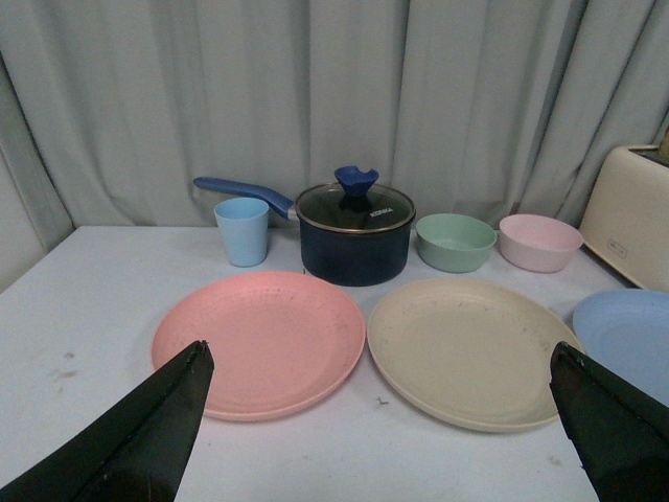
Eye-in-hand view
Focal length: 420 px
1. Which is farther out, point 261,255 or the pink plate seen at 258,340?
I'd go with point 261,255.
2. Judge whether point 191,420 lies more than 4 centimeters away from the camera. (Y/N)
Y
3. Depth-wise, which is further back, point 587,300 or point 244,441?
The more distant is point 587,300.
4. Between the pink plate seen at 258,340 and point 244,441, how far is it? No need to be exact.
Approximately 13 centimeters.
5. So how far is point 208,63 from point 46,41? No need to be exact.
20 centimeters or so.
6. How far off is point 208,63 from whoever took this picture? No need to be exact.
It's about 55 centimeters away.
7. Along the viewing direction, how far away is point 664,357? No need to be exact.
I'd say 46 centimeters.
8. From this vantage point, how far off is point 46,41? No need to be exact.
Around 53 centimeters.
